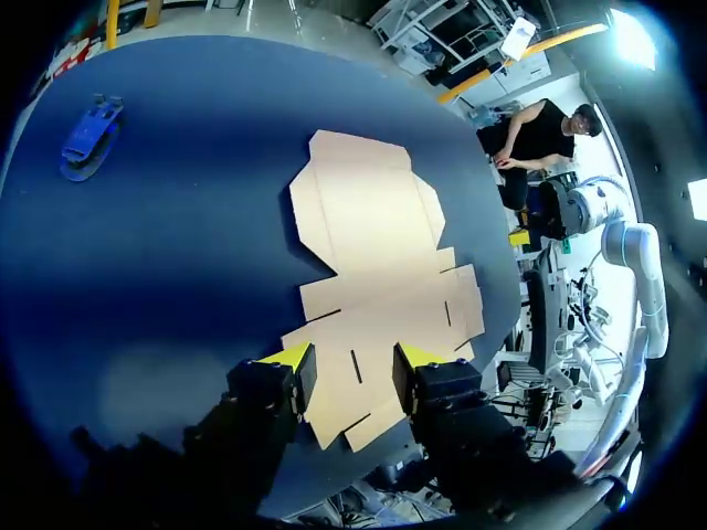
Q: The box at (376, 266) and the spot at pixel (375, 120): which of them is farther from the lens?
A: The spot at pixel (375, 120), it's more distant.
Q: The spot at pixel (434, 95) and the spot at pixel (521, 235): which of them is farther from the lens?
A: The spot at pixel (434, 95), it's more distant.
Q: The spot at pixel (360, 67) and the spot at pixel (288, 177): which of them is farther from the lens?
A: The spot at pixel (360, 67), it's more distant.
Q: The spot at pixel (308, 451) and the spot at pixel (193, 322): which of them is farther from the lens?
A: The spot at pixel (308, 451), it's more distant.
